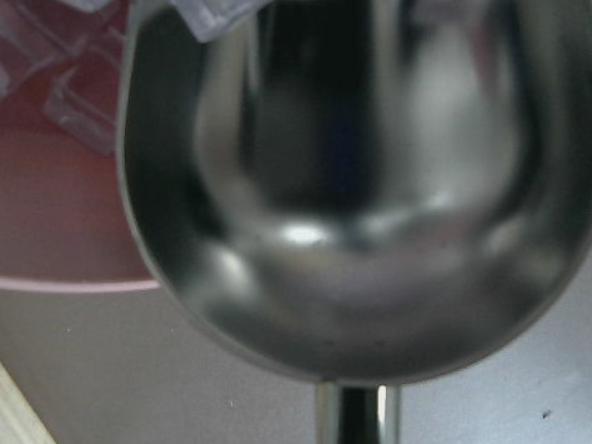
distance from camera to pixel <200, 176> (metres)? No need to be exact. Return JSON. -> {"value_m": 0.14}
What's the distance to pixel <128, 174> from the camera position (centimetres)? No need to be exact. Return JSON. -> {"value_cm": 14}
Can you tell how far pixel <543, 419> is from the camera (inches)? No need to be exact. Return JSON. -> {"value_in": 14}
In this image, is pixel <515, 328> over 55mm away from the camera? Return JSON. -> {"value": true}
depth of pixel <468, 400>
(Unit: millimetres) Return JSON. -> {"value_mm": 336}
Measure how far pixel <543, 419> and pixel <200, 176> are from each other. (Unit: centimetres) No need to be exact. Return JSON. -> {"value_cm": 31}
